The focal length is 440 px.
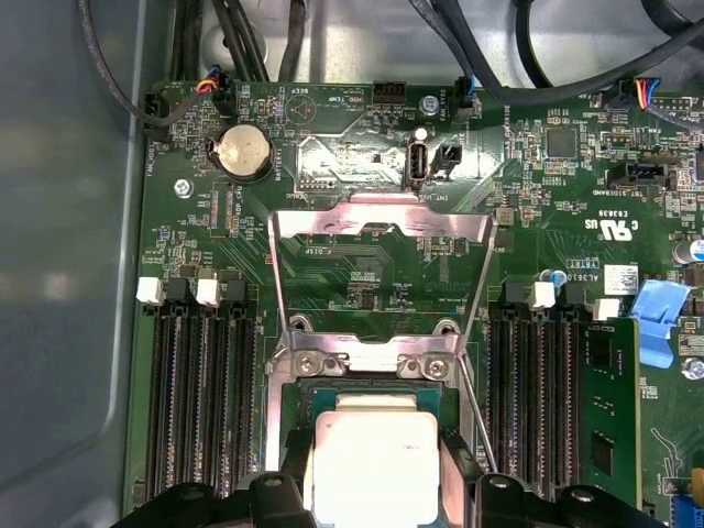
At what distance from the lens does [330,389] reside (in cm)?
15.5

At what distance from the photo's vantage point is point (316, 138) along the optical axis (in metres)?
0.170

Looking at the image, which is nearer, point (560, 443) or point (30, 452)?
point (30, 452)

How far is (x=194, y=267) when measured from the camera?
0.166 m

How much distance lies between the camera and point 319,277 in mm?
166

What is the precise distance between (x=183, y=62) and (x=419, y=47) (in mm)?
103

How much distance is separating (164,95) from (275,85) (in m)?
0.044

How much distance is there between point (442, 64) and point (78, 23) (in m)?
0.135

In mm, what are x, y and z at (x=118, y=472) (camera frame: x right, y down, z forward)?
(-84, 74, 158)

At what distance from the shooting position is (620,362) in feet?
0.446

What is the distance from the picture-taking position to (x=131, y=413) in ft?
0.524

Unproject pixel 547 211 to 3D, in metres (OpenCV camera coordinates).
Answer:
(0.076, -0.022, 0.167)

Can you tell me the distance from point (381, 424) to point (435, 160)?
9.9 cm

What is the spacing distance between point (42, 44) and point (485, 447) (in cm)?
18.8

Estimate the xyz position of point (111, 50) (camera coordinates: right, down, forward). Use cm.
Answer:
(-8.3, -7.6, 15.0)

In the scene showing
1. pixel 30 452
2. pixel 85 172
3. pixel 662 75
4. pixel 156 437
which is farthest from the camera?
pixel 662 75

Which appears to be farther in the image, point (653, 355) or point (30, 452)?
point (653, 355)

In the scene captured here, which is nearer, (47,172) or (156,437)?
(47,172)

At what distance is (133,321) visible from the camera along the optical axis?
0.164m

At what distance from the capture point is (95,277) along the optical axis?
145mm

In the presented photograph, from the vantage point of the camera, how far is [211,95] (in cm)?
17.1

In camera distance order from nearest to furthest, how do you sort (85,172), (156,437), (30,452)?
1. (30,452)
2. (85,172)
3. (156,437)

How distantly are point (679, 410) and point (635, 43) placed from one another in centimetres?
15.2
